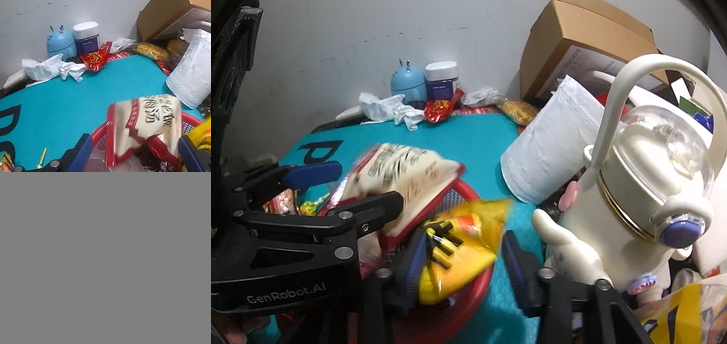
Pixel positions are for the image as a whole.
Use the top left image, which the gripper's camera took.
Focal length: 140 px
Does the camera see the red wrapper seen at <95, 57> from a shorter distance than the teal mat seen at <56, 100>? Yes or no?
no
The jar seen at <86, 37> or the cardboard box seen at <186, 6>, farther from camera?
the jar
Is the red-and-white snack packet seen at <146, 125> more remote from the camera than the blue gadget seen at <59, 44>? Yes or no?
no
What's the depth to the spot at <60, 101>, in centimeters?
28.7 cm
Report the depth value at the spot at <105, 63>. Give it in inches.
13.0 in
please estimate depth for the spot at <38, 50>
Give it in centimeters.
39.1 cm
